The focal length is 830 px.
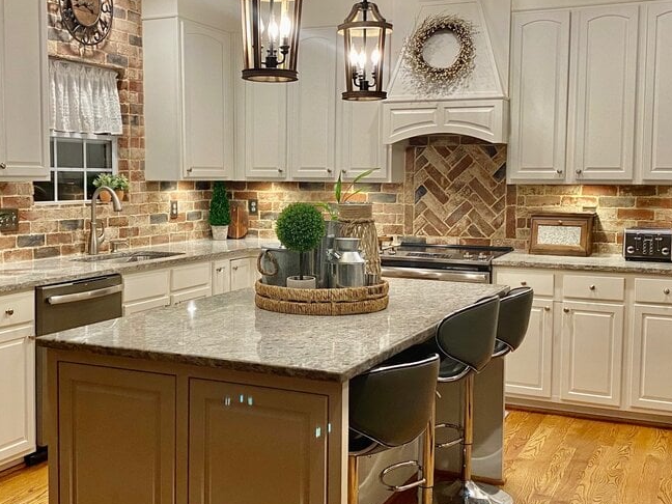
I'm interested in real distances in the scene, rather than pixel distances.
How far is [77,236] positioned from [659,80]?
364 cm

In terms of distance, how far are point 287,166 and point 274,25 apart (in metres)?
3.44

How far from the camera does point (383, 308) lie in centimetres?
310

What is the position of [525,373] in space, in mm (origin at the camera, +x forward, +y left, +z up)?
(5122, -1151, -742)

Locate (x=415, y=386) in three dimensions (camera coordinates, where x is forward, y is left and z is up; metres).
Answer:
(2.43, -0.23, -0.39)

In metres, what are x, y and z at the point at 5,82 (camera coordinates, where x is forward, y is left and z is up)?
(4.12, 1.68, 0.86)

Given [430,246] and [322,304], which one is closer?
[322,304]

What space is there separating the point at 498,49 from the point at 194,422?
373 cm

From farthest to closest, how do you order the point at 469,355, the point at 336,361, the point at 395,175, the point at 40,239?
the point at 395,175, the point at 40,239, the point at 469,355, the point at 336,361

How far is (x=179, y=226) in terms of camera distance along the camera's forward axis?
19.7ft

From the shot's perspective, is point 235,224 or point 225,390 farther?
point 235,224

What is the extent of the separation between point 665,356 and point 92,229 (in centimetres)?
342

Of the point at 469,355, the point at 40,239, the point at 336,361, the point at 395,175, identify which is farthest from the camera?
the point at 395,175

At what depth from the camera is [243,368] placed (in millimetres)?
2261

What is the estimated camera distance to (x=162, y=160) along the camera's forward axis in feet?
18.3

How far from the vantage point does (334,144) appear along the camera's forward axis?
230 inches

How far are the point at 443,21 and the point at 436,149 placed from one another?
34.8 inches

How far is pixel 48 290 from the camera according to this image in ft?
12.9

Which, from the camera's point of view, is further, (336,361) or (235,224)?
(235,224)

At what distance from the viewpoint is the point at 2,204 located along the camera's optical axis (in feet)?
14.6

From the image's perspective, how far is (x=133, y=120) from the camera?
5.52 meters

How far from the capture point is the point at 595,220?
540cm

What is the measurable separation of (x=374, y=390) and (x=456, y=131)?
10.9 ft
